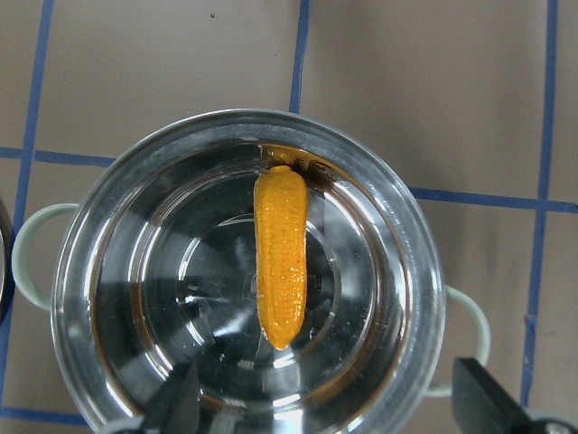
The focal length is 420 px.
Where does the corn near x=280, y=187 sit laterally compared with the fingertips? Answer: left: 0.020 metres
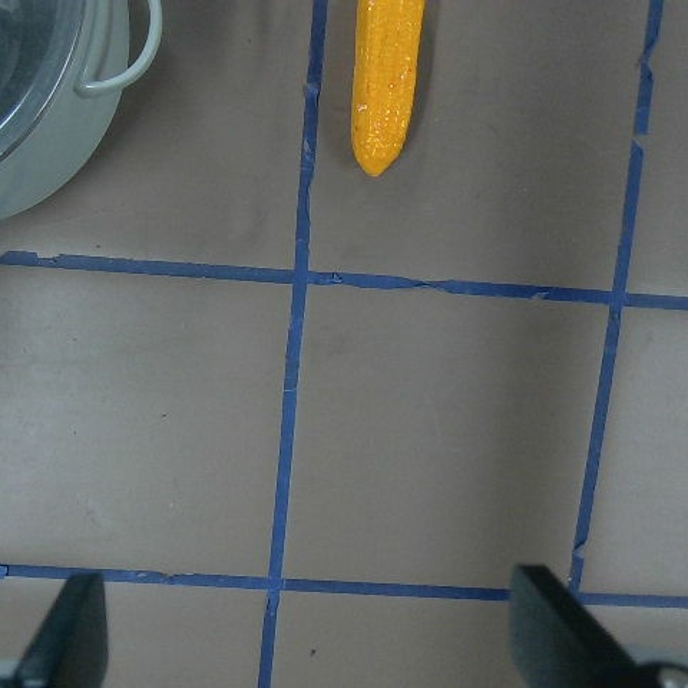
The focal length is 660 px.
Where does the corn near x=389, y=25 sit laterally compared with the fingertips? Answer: right: 0.073 metres
